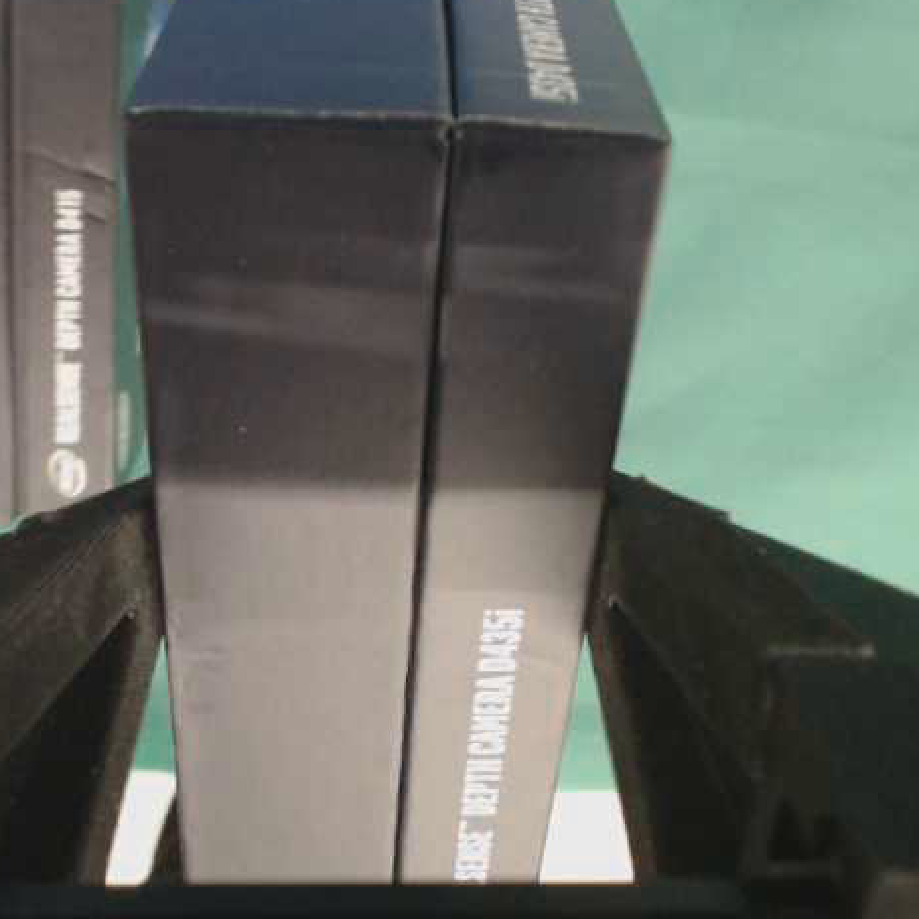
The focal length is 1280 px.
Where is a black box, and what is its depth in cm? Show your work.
Position in the image: (389, 367)
Opposite edges: (150, 427), (618, 427)
Size in pixels = 618 − 150 = 468 px
Real size ≈ 4.5 cm
Distance = focal length × real size ÷ size in pixels = 1280 × 4.5 ÷ 468 = 12.3 cm
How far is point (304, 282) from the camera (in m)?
0.112
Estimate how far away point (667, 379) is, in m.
0.387
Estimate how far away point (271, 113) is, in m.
0.102
